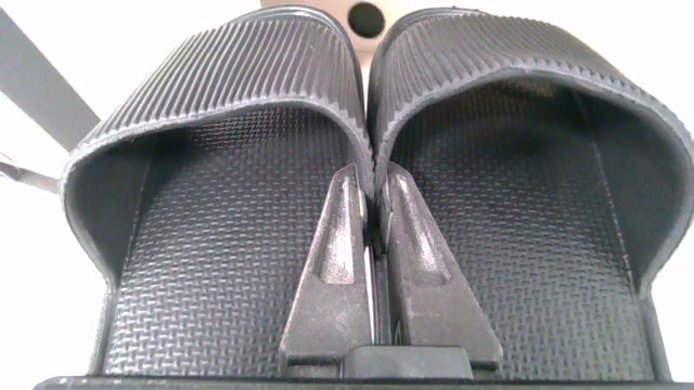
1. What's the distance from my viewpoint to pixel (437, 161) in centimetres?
16.5
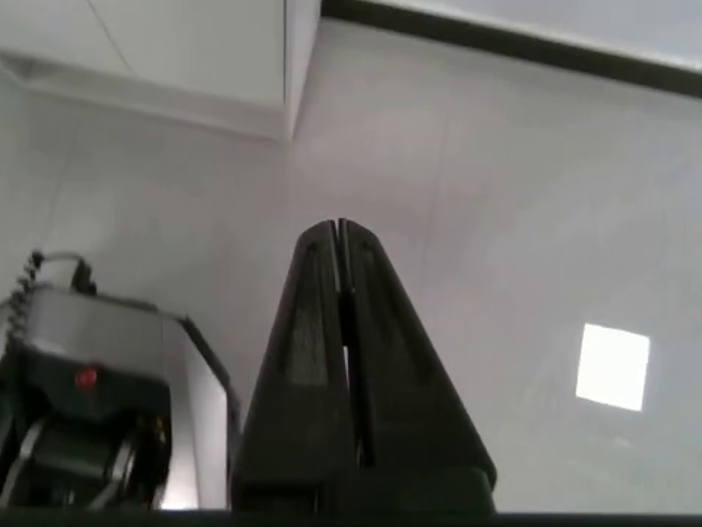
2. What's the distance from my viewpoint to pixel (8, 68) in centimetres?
92.8
